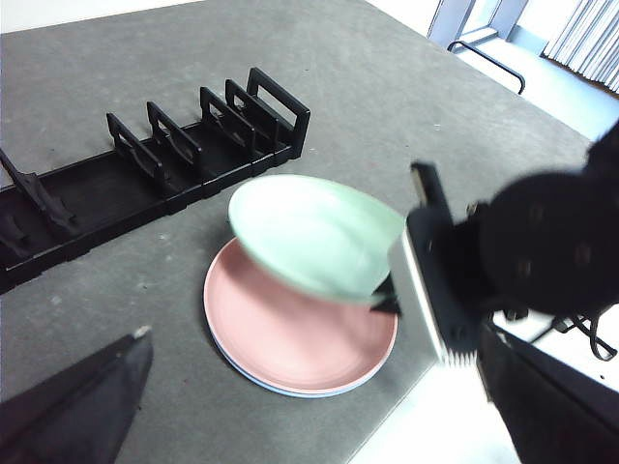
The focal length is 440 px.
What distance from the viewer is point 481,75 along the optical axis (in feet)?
3.188

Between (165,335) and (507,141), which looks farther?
(507,141)

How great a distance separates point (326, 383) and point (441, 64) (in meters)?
0.796

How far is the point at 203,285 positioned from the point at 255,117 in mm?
263

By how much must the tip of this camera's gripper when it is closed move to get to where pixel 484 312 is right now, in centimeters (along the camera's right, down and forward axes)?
(9.6, 1.7, 13.4)

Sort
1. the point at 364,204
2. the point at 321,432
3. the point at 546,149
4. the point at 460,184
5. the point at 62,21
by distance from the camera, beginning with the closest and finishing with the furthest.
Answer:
the point at 321,432, the point at 364,204, the point at 460,184, the point at 62,21, the point at 546,149

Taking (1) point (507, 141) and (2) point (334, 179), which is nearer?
(2) point (334, 179)

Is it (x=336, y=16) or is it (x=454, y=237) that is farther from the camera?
(x=336, y=16)

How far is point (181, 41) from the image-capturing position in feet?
2.601

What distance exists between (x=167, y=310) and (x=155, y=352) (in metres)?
0.046

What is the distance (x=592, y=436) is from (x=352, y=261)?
1.186 feet

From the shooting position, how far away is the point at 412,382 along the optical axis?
1.488ft

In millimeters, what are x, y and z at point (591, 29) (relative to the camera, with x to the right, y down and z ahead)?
(1927, -1429, 3083)

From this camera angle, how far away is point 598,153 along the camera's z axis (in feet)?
0.682

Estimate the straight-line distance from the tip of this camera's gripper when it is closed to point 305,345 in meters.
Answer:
0.335

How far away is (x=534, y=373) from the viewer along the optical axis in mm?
94

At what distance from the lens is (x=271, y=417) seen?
1.314 ft

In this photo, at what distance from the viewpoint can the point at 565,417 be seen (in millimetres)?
85

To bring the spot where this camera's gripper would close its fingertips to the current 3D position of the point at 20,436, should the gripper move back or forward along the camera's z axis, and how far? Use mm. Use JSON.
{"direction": "back", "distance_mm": 48}

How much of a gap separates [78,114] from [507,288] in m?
0.603

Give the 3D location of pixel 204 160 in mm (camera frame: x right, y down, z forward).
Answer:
(-150, -96, 586)

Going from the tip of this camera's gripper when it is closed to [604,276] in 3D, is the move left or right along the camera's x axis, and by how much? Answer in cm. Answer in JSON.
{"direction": "right", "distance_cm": 12.1}

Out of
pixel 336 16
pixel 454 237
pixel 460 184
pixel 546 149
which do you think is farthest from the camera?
pixel 336 16

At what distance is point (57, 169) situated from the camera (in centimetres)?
50.9

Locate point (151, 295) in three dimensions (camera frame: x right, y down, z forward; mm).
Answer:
(-171, 65, 454)

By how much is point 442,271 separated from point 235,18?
81.9 cm

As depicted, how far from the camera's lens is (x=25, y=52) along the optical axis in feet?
2.200
